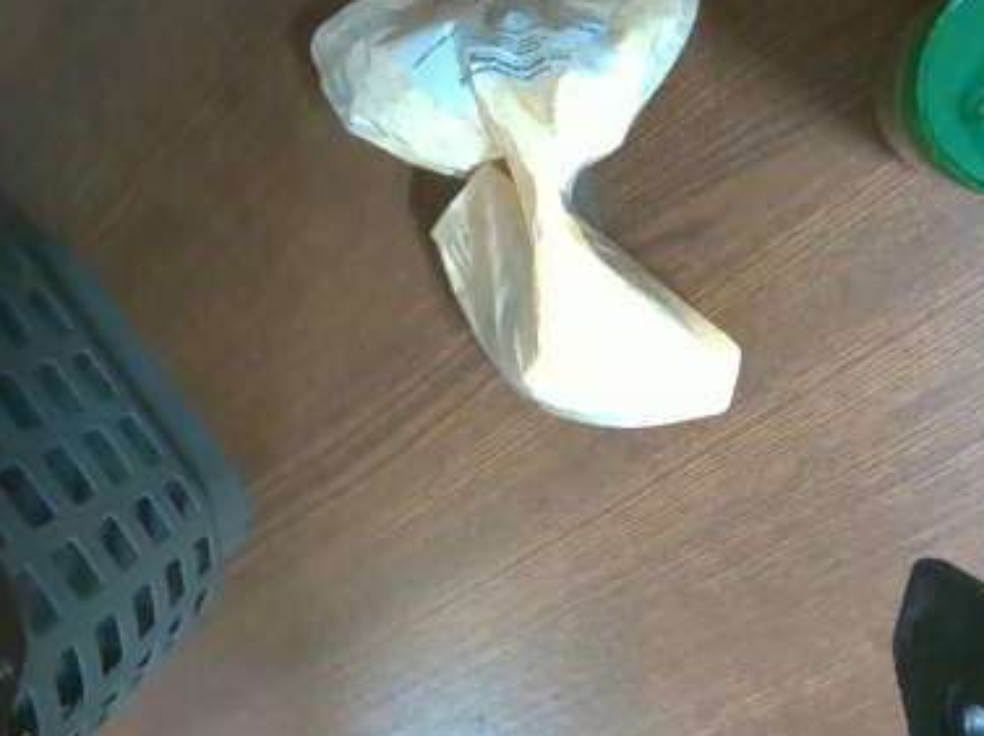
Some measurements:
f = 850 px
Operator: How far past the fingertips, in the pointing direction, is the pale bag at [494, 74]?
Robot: About 20.3 cm.
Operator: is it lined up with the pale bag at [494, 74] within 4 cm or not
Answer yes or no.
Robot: Yes.
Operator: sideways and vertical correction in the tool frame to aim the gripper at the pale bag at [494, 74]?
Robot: Right: 0.7 cm and up: 2.3 cm.
